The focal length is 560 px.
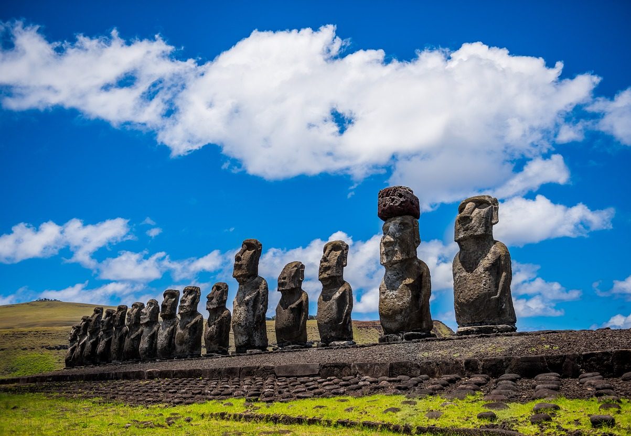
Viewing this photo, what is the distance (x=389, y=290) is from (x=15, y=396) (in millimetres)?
10914

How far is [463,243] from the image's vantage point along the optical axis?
13.9 meters

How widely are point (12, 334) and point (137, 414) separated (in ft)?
155

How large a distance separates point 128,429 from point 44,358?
31.5m

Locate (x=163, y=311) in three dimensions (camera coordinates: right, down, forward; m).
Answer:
(-6.49, 4.01, 24.06)

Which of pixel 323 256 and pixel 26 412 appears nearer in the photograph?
pixel 26 412

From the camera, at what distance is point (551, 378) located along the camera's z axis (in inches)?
317

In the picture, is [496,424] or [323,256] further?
[323,256]

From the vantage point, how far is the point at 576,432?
235 inches

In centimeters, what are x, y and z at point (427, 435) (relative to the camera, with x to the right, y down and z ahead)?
(134, 261, 675)

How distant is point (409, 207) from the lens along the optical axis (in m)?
15.4

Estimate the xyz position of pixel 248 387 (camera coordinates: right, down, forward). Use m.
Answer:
(-1.42, 3.58, 11.90)

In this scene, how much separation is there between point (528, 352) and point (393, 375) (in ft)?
7.80

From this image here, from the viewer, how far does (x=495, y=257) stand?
43.6ft

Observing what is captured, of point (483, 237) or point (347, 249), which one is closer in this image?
point (483, 237)

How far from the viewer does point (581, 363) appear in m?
8.12

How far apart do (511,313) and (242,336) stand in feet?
31.8

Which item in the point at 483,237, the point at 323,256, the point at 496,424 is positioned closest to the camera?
the point at 496,424

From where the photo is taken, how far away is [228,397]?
11.4 meters

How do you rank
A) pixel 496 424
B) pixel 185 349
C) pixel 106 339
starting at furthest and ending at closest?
pixel 106 339 > pixel 185 349 > pixel 496 424

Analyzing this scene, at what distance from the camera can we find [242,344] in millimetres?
19422

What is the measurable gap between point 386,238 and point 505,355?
21.0 feet

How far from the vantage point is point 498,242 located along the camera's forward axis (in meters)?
13.6
